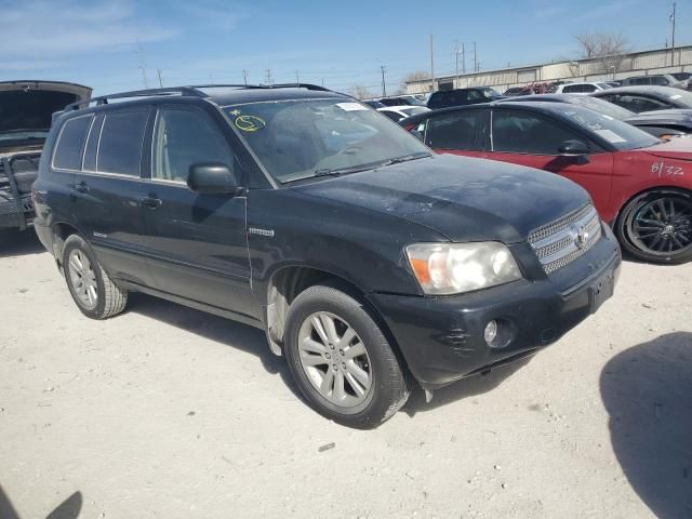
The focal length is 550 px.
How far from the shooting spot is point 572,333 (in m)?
3.88

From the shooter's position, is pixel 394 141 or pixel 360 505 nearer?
pixel 360 505

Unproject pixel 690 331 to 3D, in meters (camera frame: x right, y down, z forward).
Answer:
(2.35, 0.49, 3.76)

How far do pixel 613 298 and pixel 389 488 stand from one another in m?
2.75

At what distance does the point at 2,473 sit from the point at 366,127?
3.08 metres

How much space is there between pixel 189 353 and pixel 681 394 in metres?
3.25

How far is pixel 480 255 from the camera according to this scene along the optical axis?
8.44ft

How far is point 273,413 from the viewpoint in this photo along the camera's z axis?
10.7 ft

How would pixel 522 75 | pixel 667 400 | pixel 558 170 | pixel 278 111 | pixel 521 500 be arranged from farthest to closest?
pixel 522 75 > pixel 558 170 > pixel 278 111 > pixel 667 400 > pixel 521 500

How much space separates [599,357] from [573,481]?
4.12 ft

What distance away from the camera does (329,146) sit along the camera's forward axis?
141 inches

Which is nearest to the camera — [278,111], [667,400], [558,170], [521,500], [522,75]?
[521,500]

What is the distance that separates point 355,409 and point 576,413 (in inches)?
47.4

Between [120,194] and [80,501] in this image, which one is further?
[120,194]

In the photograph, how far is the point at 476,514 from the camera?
2.37 metres

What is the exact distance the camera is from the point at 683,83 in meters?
27.0

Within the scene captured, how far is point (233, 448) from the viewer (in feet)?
9.75

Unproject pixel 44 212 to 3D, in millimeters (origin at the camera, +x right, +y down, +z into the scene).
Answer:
(-2782, -434, 5090)

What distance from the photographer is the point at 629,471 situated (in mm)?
2518

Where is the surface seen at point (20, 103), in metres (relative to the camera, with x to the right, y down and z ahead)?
(-4.65, -2.23, 7.86)

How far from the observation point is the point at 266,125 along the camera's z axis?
346cm

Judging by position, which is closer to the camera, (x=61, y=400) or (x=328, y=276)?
(x=328, y=276)

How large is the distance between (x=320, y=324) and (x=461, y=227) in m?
0.95
